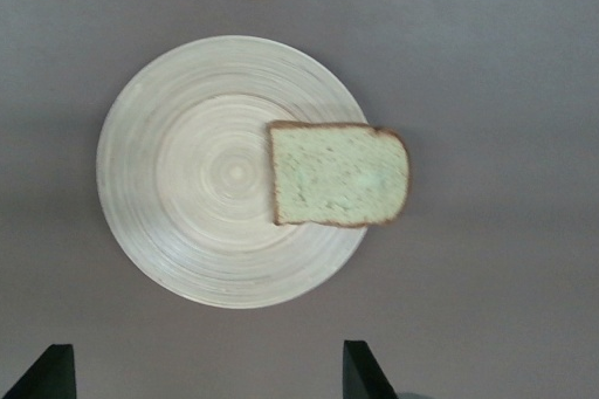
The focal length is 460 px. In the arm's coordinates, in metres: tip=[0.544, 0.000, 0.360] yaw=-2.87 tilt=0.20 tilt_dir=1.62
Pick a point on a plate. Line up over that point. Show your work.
Plate: at (183, 162)
Going straight down, the gripper lands at: (244, 145)
Offset right in the image ≈ -0.068 m
Offset up in the image ≈ -0.018 m
Image right, in the arm's axes = (cos(yaw), sin(yaw)) = (cos(-2.87), sin(-2.87)) = (-0.963, -0.268)
Image up, in the arm's axes = (-sin(yaw), cos(yaw)) = (0.268, -0.963)
Move = offset right · image right + offset up · image up = -0.068 · (-0.963, -0.268) + (-0.018) · (0.268, -0.963) = (0.061, 0.036) m
New position = tip + move = (0.544, 0.000) + (0.061, 0.036) = (0.605, 0.036) m
Length of the move = √(0.061² + 0.036²) = 0.071 m
Lined up already (within 0.02 m)? 0.071 ≥ 0.02, so no
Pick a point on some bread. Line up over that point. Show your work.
Bread: at (342, 174)
Going straight down, the gripper lands at: (244, 145)
Offset right in the image ≈ 0.102 m
Offset up in the image ≈ -0.024 m
Image right, in the arm's axes = (cos(yaw), sin(yaw)) = (cos(-2.87), sin(-2.87)) = (-0.963, -0.268)
Image up, in the arm's axes = (-sin(yaw), cos(yaw)) = (0.268, -0.963)
Move = offset right · image right + offset up · image up = 0.102 · (-0.963, -0.268) + (-0.024) · (0.268, -0.963) = (-0.105, -0.004) m
New position = tip + move = (0.544, 0.000) + (-0.105, -0.004) = (0.439, -0.004) m
Length of the move = √((-0.105)² + (-0.004)²) = 0.105 m
Lined up already (within 0.02 m)? 0.105 ≥ 0.02, so no
